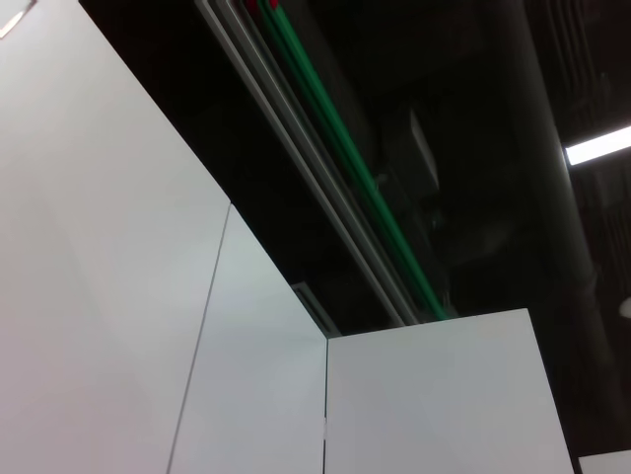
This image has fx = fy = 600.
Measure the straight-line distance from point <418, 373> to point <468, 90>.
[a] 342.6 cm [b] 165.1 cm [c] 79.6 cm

b

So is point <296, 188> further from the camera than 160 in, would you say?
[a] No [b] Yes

a

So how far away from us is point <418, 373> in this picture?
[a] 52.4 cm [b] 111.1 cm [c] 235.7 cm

b

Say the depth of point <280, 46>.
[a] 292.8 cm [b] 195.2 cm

b

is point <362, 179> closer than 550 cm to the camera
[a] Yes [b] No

a

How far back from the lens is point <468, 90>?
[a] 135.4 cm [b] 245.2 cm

b

